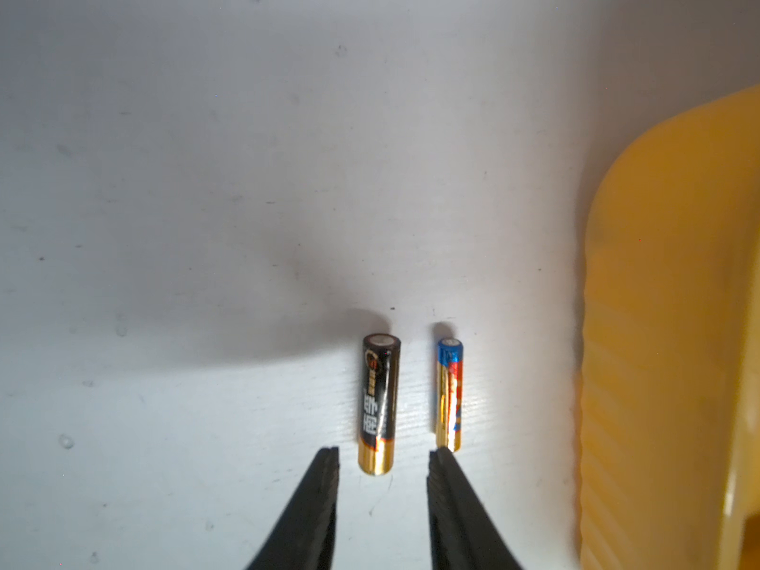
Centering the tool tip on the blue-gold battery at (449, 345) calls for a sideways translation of 2.4 centimetres right.
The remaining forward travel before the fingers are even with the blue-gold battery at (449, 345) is 3.5 centimetres.
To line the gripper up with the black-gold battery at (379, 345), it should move 0.3 centimetres left and 1.8 centimetres up.
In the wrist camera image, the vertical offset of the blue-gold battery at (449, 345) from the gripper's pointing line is 1.2 centimetres up.
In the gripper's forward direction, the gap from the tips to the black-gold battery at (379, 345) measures 2.8 centimetres.
